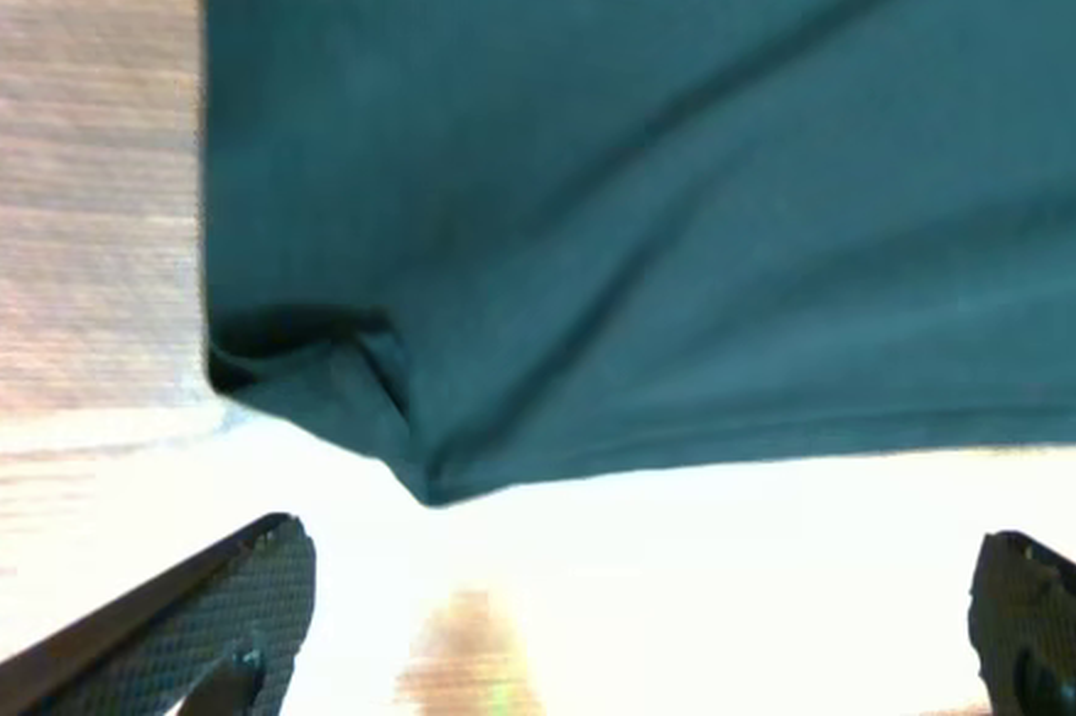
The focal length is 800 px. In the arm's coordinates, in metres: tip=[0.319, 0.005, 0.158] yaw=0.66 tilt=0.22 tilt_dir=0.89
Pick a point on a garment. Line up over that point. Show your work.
Garment: pixel (773, 143)
Spot straight below the gripper: (530, 175)
Gap right in the image ≈ 0.078 m
Gap up in the image ≈ 0.006 m
Image right, in the arm's axes = (cos(yaw), sin(yaw)) = (cos(0.66), sin(0.66)) = (0.790, 0.613)
Image up, in the arm's axes = (-sin(yaw), cos(yaw)) = (-0.613, 0.790)
Move = gap right * image right + gap up * image up = 0.078 * (0.790, 0.613) + 0.006 * (-0.613, 0.790) = (0.058, 0.053) m
New position = tip + move = (0.319, 0.005) + (0.058, 0.053) = (0.377, 0.058) m
Distance to move = sqrt(0.058^2 + 0.053^2) = 0.079 m
Lined up already (within 0.02 m)? 0.079 >= 0.02, so no
